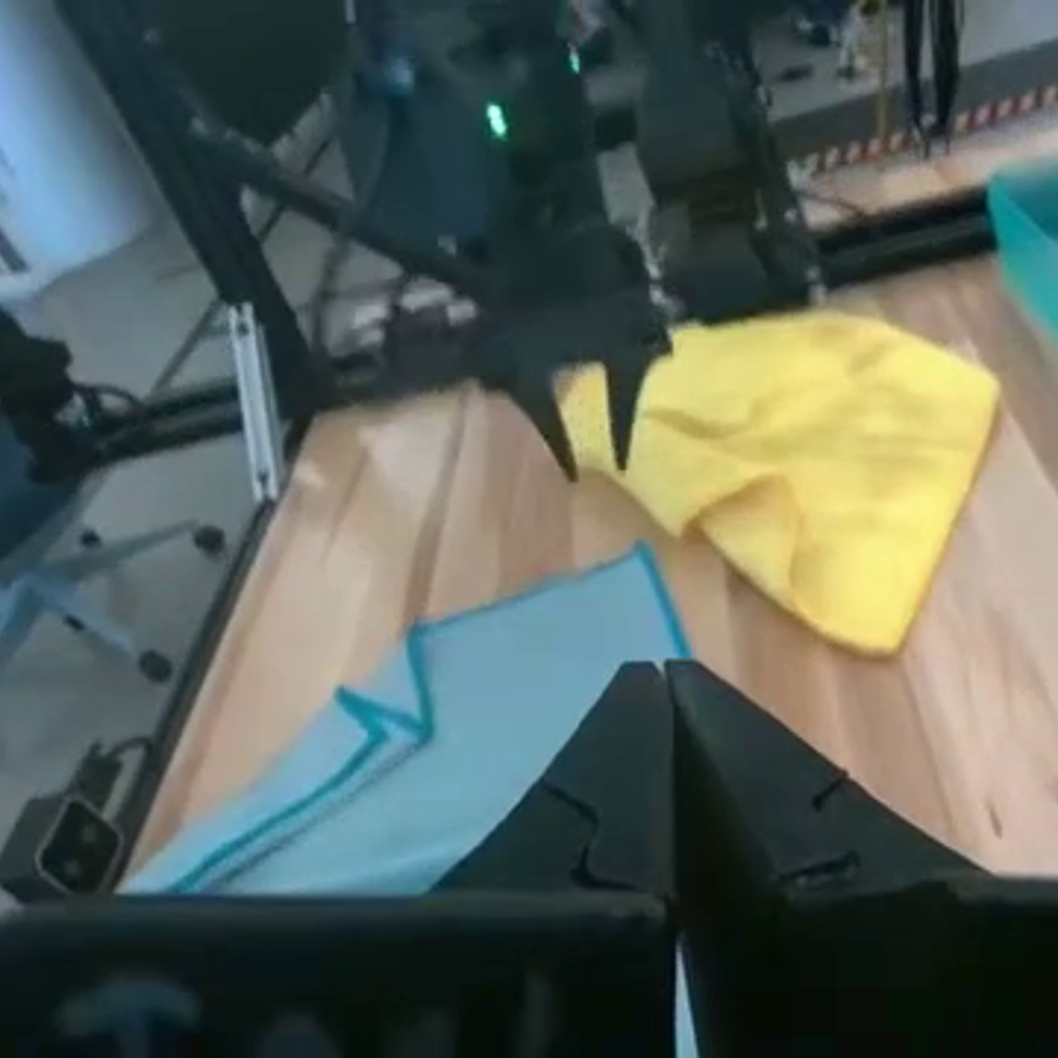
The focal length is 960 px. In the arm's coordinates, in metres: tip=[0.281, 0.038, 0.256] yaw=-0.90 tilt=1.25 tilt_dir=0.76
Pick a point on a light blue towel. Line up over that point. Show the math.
Light blue towel: pixel (401, 777)
Where the gripper would land: below the image
Gap right in the image ≈ -0.167 m
Gap up in the image ≈ 0.219 m
Image right, in the arm's axes = (cos(yaw), sin(yaw)) = (cos(-0.90), sin(-0.90)) = (0.622, -0.783)
Image up, in the arm's axes = (-sin(yaw), cos(yaw)) = (0.783, 0.622)
Move = gap right × image right + gap up × image up = -0.167 × (0.622, -0.783) + 0.219 × (0.783, 0.622) = (0.068, 0.267) m
New position = tip + move = (0.281, 0.038) + (0.068, 0.267) = (0.349, 0.305) m
Distance to move = √(0.068² + 0.267²) = 0.276 m
Lined up to begin with (within 0.02 m)? 0.276 ≥ 0.02, so no
